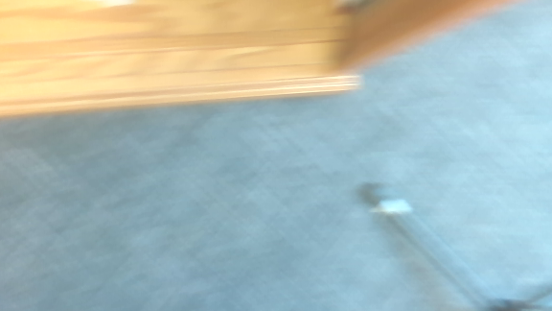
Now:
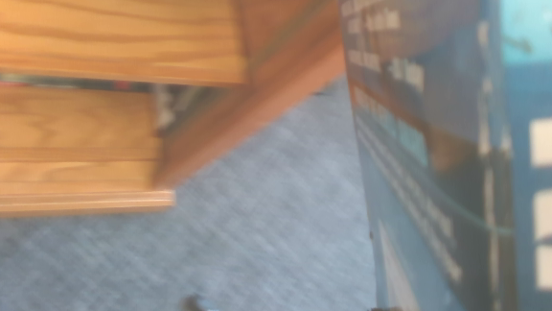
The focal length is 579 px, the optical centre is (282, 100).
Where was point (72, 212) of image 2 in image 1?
[248, 99]
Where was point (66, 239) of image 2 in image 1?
[245, 125]
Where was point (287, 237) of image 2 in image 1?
[485, 121]
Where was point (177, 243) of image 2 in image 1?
[359, 129]
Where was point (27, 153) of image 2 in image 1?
[198, 40]
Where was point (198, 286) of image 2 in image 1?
[384, 174]
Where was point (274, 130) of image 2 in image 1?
out of view
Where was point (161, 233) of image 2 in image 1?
[341, 118]
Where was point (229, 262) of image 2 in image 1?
[417, 149]
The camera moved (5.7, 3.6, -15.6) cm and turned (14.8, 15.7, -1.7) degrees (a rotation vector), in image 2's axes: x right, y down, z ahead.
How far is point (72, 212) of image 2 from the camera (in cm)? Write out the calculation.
Same point in image 1: (248, 99)
Lens distortion: small
Corrected for the turn = (248, 99) rotated by (-14.8, -15.7, 1.7) degrees = (75, 254)
Disparity in y = 254 − 212 = 42 px
Pixels from centre = 254 − 100 = 154 px
Depth = (focal length × move down − pixels from centre × move ahead) / disparity = (579 × 3.6 − 154 × (-15.6)) / 42 = (2084.4 − (-2402.4)) / 42 = 4486.8 / 42 = 106.8 cm
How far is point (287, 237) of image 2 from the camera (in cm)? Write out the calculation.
Same point in image 1: (485, 121)
Lens distortion: small
Corrected for the turn = (485, 121) rotated by (-14.8, -15.7, 1.7) degrees = (320, 275)
Disparity in y = 275 − 237 = 38 px
Pixels from centre = 275 − 100 = 175 px
Depth = (focal length × move down − pixels from centre × move ahead) / disparity = (579 × 3.6 − 175 × (-15.6)) / 38 = (2084.4 − (-2730)) / 38 = 4814.4 / 38 = 126.7 cm
